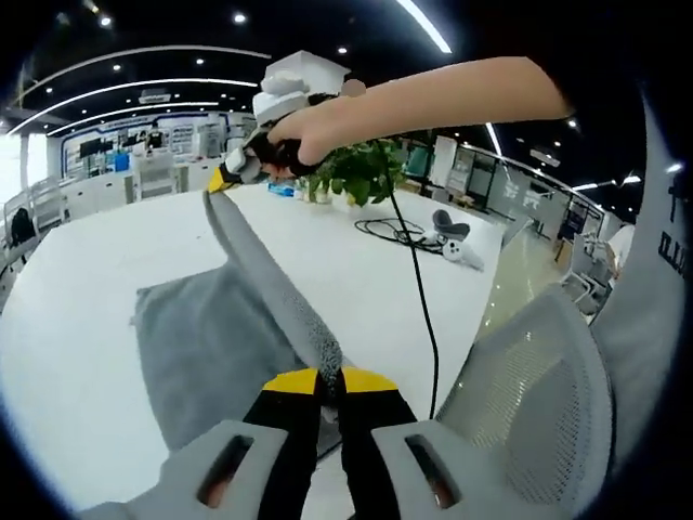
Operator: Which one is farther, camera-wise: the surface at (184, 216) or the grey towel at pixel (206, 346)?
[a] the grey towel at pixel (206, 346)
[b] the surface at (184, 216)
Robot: [b]
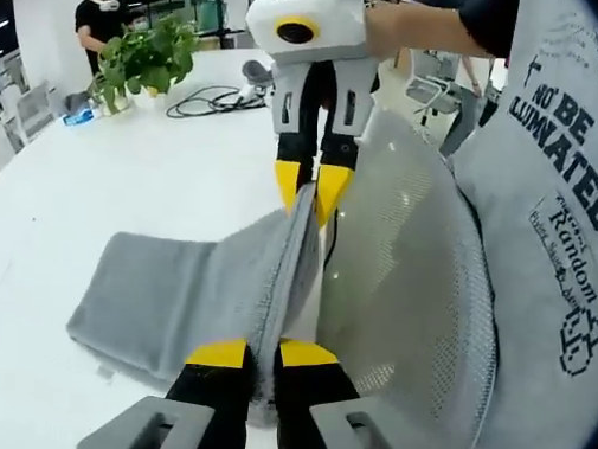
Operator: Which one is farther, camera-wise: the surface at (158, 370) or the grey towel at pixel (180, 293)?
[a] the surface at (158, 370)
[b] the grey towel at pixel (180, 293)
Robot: [b]
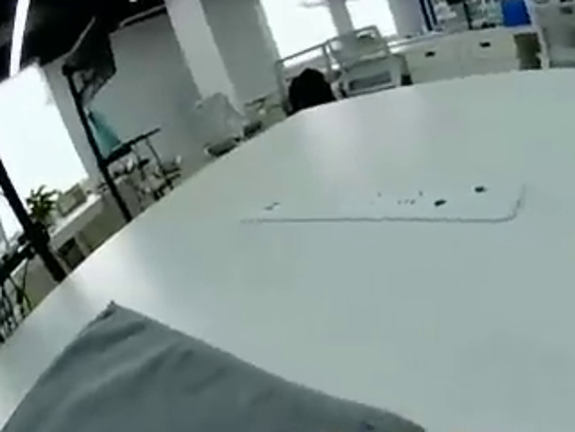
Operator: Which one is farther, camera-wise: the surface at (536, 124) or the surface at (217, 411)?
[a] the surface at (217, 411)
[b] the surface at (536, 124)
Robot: [b]
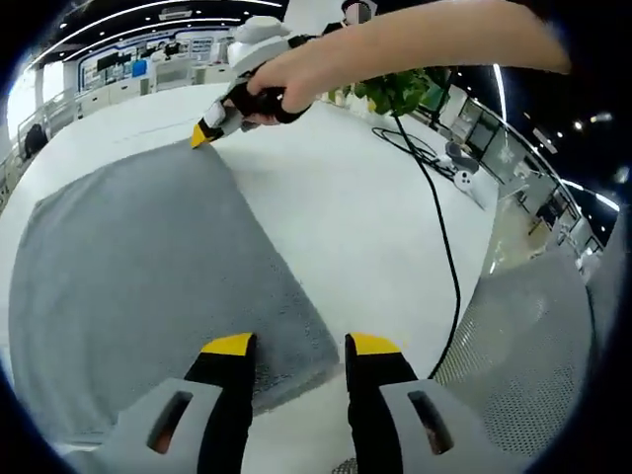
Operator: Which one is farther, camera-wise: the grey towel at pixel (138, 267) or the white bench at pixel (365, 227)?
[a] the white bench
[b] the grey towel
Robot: [a]
